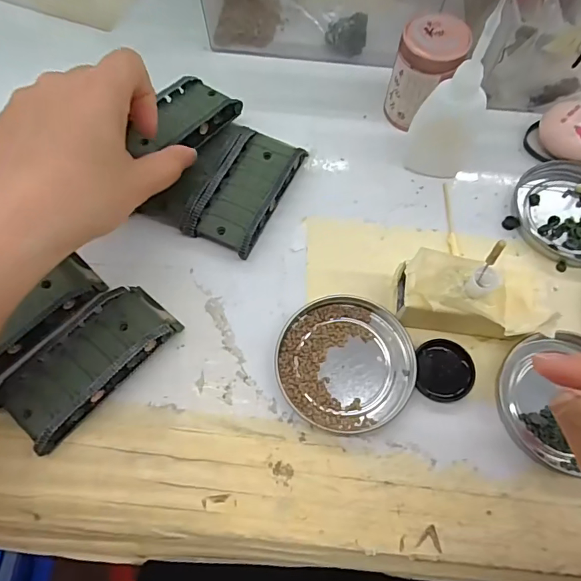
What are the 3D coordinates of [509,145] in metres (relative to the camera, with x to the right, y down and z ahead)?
(0.163, -0.108, 0.343)

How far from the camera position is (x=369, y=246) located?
307mm

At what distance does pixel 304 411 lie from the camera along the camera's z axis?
0.26 metres

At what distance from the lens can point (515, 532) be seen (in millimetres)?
239

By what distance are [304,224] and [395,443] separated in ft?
0.49

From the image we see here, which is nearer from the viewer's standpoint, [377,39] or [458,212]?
[458,212]

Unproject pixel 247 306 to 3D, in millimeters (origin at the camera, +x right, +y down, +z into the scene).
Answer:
(-27, 10, 289)

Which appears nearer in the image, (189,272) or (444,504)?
(444,504)

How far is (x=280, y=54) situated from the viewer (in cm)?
37.9

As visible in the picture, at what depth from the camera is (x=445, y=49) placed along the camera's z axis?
292mm

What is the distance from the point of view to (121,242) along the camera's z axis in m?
0.30

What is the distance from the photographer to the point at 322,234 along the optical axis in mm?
310

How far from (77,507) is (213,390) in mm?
90

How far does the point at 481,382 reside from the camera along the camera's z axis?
272mm

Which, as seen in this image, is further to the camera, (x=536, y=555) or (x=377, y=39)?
(x=377, y=39)

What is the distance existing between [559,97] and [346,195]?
182mm

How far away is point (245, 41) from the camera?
37.8cm

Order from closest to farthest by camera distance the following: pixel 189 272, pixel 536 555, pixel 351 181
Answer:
pixel 536 555, pixel 189 272, pixel 351 181

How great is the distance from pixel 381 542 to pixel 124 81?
273 mm

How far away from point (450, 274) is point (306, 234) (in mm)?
98

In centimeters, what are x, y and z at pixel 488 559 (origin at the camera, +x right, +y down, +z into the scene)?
(10.0, 13.6, 23.3)

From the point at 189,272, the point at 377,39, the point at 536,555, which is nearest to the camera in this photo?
the point at 536,555
